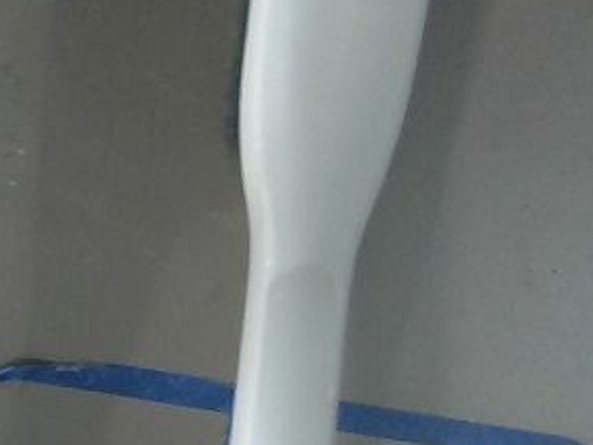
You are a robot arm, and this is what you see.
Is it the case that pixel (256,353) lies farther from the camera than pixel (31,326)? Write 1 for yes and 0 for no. 0
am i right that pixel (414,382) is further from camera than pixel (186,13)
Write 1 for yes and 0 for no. 1
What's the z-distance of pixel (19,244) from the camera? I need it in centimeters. Maybe 25.7 cm.
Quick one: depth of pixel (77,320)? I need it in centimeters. Maybe 26.6 cm.
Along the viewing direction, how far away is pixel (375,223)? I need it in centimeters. Roughly 27.6 cm from the viewpoint.
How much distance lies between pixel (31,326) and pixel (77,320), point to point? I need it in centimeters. That's roughly 1.3 cm.
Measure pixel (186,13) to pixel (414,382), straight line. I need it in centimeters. Estimated: 12.7 cm.
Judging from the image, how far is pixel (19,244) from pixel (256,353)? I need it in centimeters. Roughly 8.1 cm.
